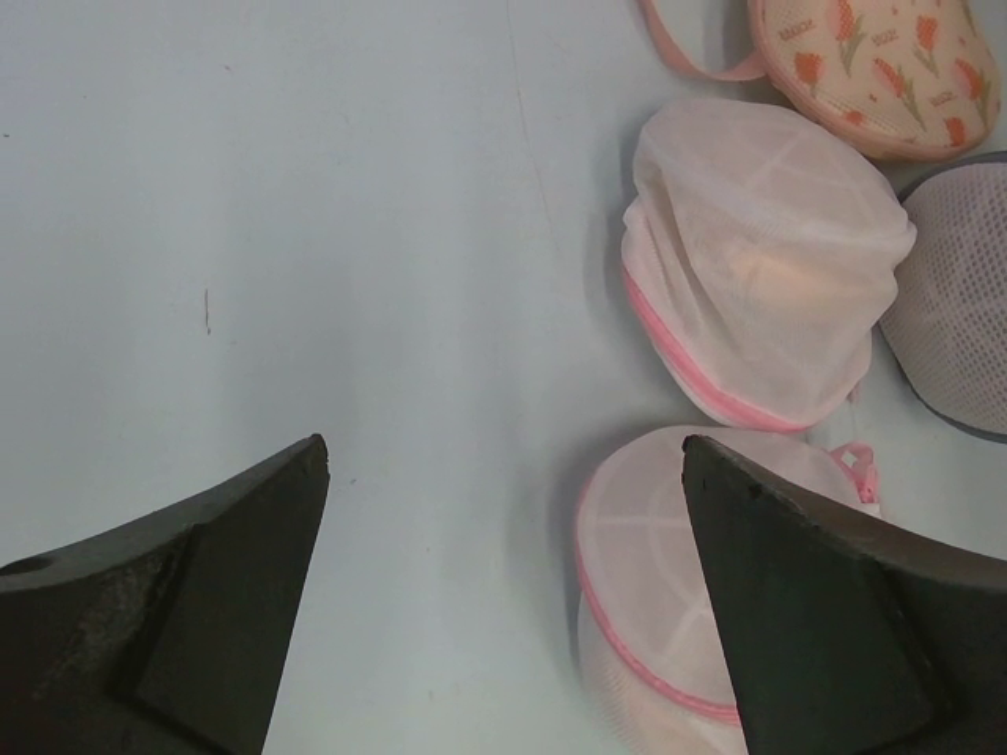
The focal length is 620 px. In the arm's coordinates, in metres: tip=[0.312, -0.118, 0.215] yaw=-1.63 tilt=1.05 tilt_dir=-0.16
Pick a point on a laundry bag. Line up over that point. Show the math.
Laundry bag: at (946, 323)
Going straight down, the gripper lands at: (446, 471)
Gap right in the image ≈ 0.270 m
Gap up in the image ≈ 0.078 m
Image right, in the arm's axes = (cos(yaw), sin(yaw)) = (cos(-1.63), sin(-1.63)) = (-0.059, -0.998)
Image up, in the arm's axes = (-sin(yaw), cos(yaw)) = (0.998, -0.059)
Move = gap right * image right + gap up * image up = 0.270 * (-0.059, -0.998) + 0.078 * (0.998, -0.059) = (0.062, -0.274) m
New position = tip + move = (0.312, -0.118) + (0.062, -0.274) = (0.374, -0.392) m
Distance to move = sqrt(0.062^2 + (-0.274)^2) = 0.281 m
Lined up before the move (within 0.02 m)? 0.281 >= 0.02, so no
